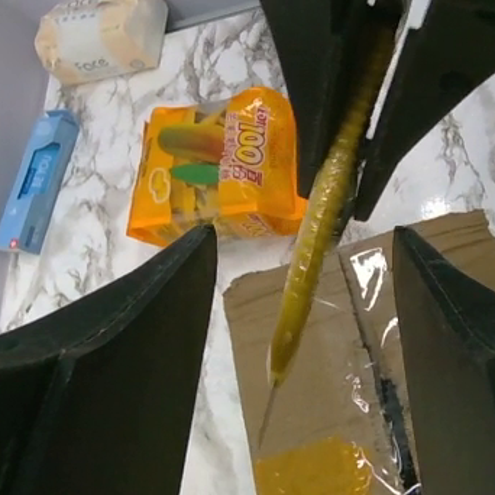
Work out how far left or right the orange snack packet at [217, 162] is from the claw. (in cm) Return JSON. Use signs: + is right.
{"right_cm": -9.0}
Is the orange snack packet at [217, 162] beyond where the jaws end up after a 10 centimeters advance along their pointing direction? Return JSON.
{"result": true}
